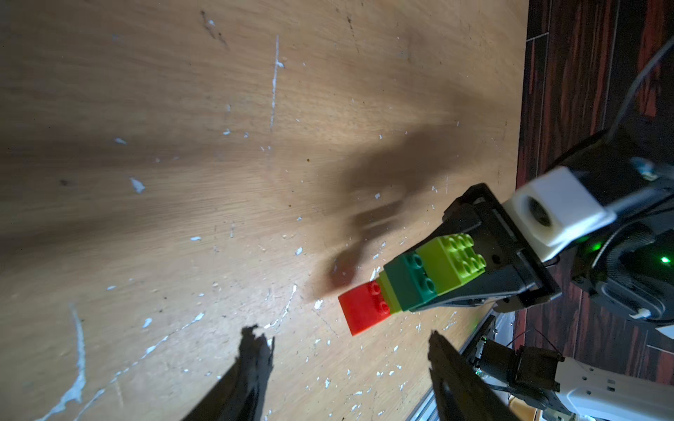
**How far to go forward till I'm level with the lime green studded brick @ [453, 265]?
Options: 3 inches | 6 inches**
3 inches

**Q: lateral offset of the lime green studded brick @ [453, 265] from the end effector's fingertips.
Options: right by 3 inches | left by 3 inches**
right by 3 inches

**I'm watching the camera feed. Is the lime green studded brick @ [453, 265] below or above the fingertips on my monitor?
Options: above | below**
above

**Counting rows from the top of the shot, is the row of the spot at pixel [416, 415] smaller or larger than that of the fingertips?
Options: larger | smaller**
larger

